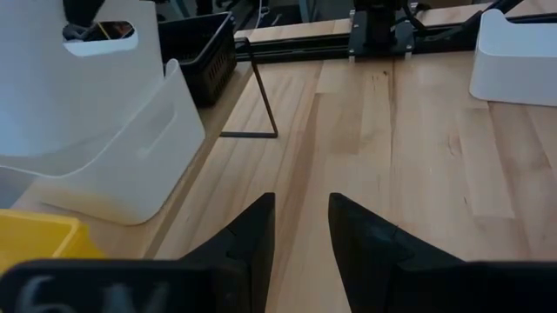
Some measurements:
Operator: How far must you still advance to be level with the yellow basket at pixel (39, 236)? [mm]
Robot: 63mm
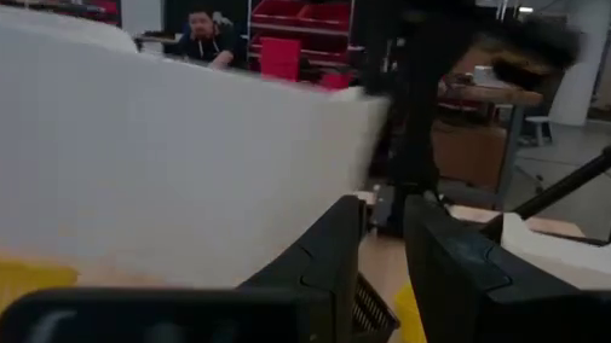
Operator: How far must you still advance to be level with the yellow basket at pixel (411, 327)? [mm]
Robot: 246mm
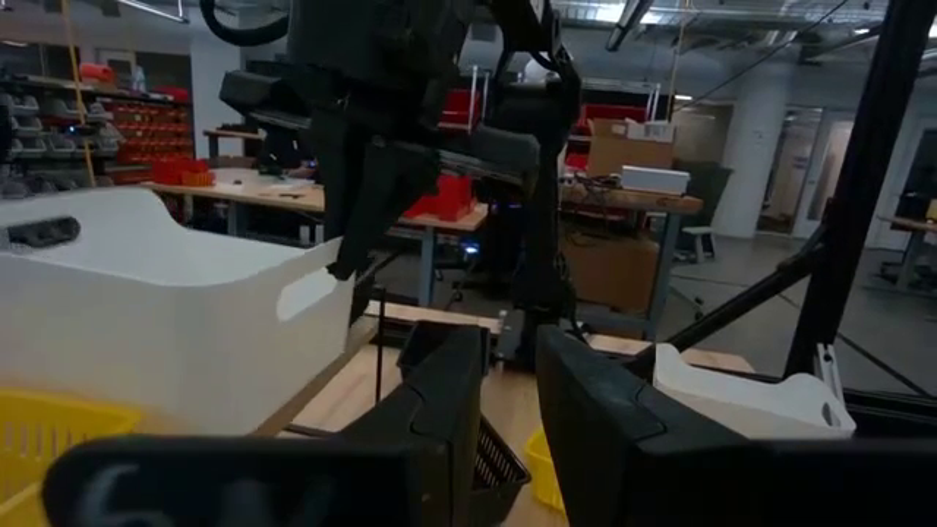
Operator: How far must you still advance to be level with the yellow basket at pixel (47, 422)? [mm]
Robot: 77mm
